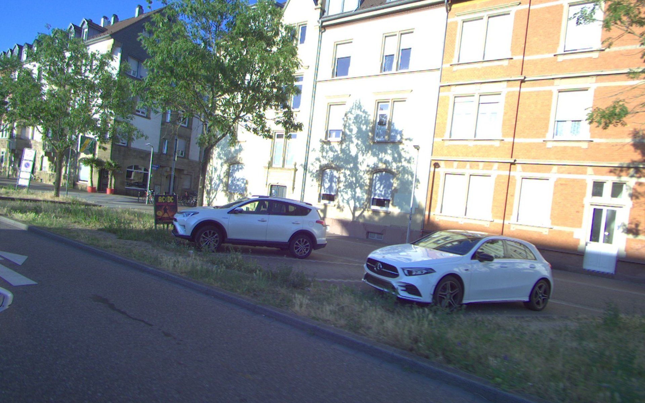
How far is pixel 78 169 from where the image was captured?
35585 millimetres

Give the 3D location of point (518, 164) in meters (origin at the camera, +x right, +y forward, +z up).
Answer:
(8.52, 14.52, 1.95)

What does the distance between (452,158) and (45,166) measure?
154 feet

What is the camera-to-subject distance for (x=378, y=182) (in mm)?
18007

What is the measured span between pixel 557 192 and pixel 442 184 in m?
4.61

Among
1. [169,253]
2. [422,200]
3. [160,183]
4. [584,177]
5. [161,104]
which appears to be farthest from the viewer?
[160,183]

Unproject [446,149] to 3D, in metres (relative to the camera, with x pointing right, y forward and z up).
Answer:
(5.88, 15.95, 2.81)

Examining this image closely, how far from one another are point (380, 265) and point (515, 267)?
2.74 meters

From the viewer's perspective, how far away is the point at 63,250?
7017mm

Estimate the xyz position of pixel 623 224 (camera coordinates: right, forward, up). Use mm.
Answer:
(11470, 12681, -500)

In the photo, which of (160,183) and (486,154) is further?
(160,183)

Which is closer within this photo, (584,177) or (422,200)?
(584,177)

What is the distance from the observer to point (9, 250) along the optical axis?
250 inches

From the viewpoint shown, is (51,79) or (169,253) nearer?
(169,253)

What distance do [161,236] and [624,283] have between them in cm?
1605

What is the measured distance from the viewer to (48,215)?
1088 cm

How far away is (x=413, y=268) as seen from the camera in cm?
561

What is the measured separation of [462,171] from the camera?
612 inches

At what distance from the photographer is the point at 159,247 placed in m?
8.18

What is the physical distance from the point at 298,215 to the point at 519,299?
5.99m

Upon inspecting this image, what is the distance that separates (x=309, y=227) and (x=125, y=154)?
32.8 meters

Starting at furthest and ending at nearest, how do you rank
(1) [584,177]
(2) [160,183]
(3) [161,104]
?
(2) [160,183], (1) [584,177], (3) [161,104]

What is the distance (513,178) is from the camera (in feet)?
47.9
